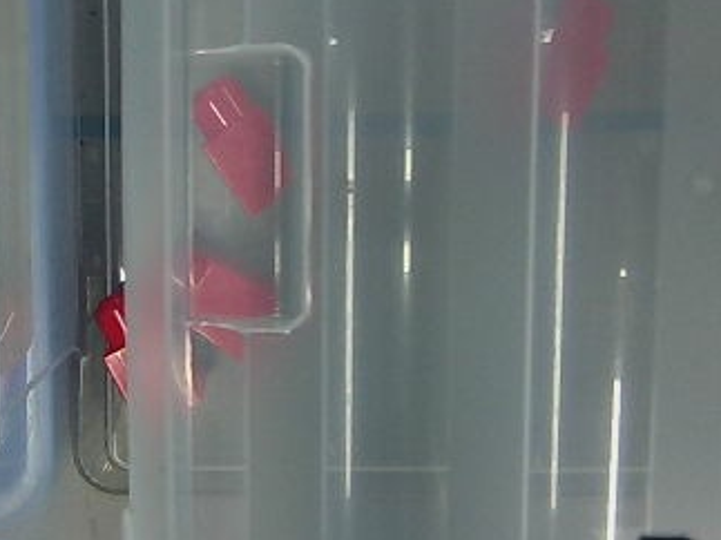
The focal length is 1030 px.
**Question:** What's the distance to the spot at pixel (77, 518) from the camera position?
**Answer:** 48.9 centimetres

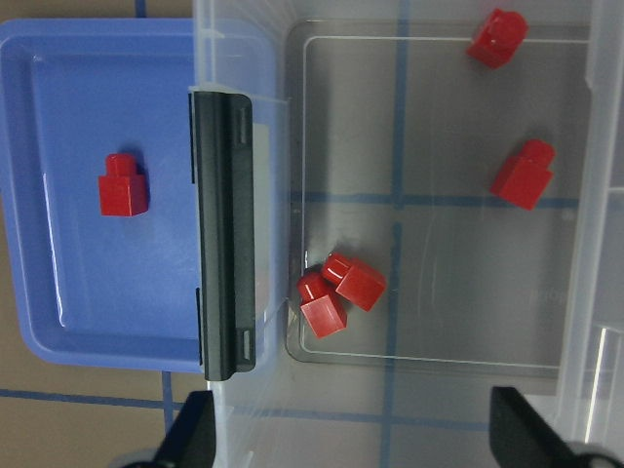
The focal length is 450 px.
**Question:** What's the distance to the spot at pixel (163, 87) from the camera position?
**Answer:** 42.5 centimetres

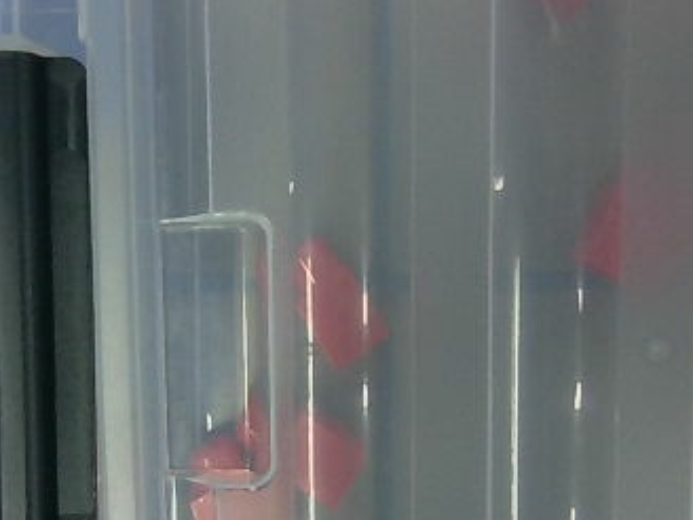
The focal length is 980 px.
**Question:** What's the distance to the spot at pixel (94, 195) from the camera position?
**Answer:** 30.8 centimetres

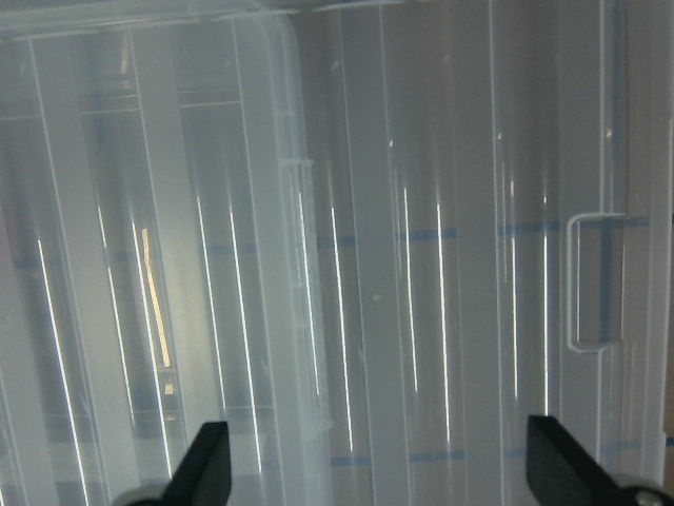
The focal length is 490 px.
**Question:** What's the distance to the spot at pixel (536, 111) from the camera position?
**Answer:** 28.9 centimetres

